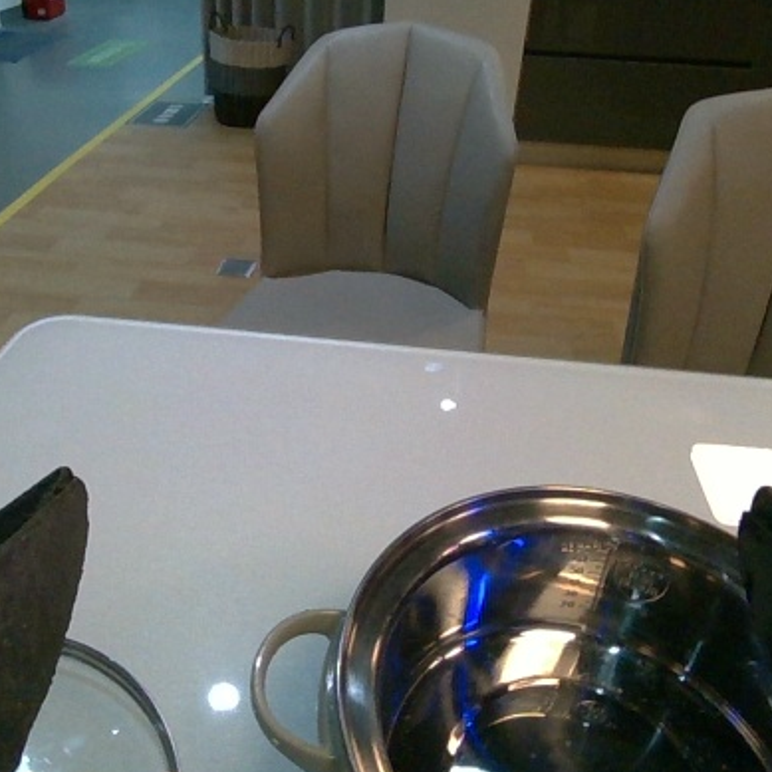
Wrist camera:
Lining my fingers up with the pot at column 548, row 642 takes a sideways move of 10.3 cm to the right.
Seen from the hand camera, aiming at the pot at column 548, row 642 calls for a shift down.
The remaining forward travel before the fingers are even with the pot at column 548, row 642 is 20.3 cm.
